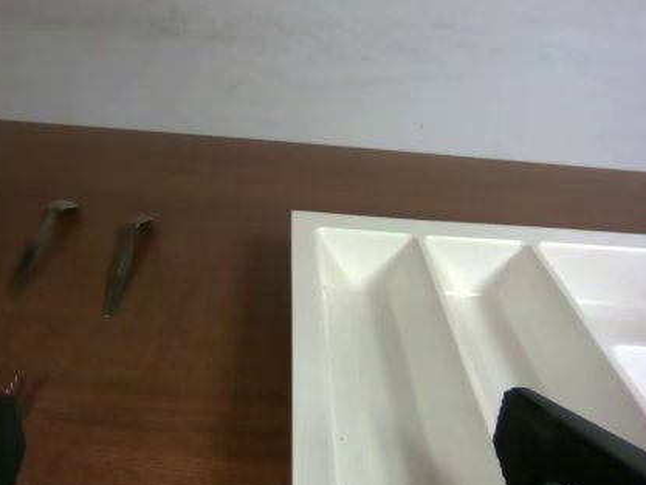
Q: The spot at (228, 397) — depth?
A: 29.1 cm.
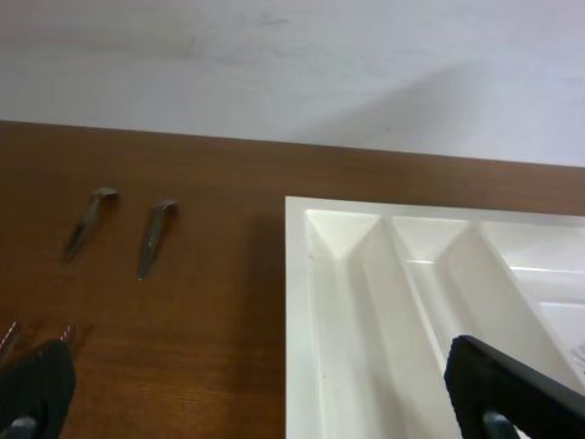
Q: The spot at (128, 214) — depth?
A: 41.8 cm.
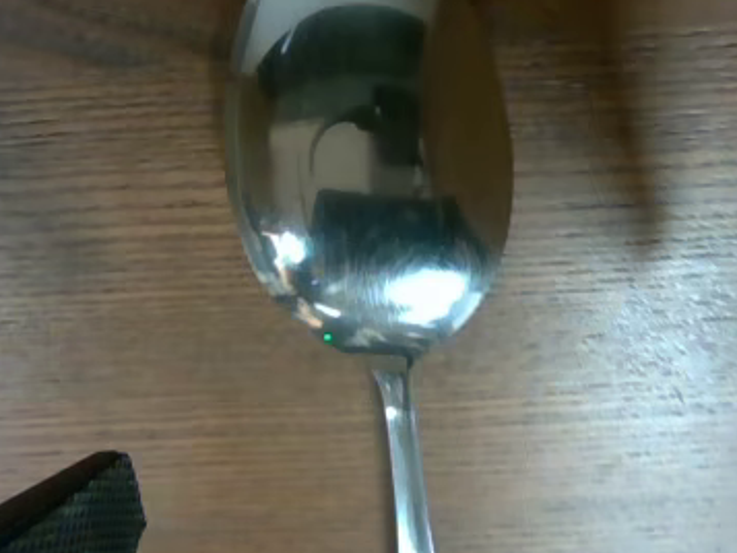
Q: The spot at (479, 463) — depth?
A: 14.0 cm.
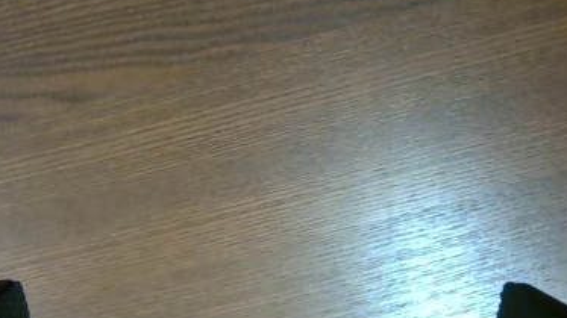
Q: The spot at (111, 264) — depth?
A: 25.5 cm.
